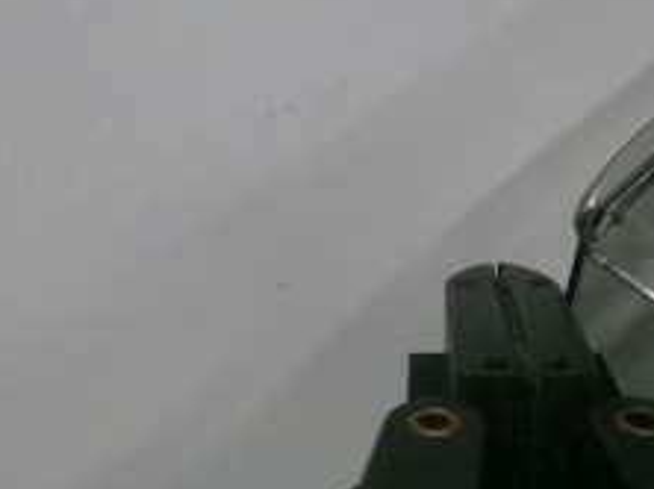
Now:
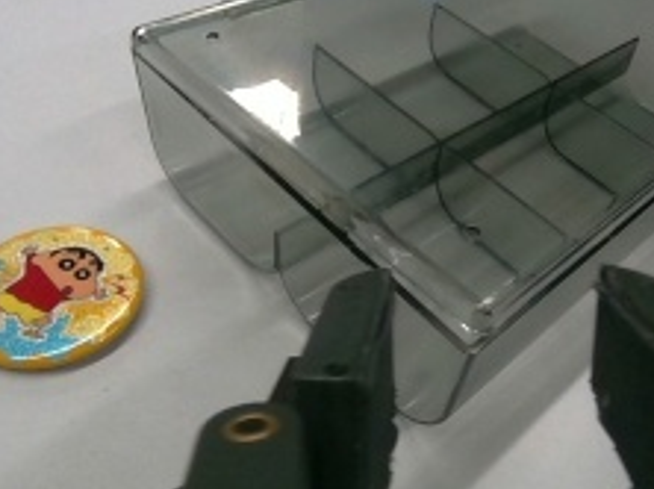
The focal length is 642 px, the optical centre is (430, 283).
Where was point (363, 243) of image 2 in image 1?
moved
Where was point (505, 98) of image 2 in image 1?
out of view
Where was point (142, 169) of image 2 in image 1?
hidden
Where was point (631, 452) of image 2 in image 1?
on the gripper
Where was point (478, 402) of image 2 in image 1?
out of view
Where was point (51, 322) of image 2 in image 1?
out of view
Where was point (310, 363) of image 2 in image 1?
on the gripper
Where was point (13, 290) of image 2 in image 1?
out of view
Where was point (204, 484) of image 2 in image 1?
on the gripper
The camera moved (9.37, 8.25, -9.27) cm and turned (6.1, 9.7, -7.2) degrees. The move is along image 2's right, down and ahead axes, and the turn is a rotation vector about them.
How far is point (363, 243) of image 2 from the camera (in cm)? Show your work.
Match in image 1: it moved, so can't triangulate
Depth ≈ 13.6 cm
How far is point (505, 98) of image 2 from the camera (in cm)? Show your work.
Match in image 1: out of view, so can't triangulate
Depth ≈ 25.7 cm
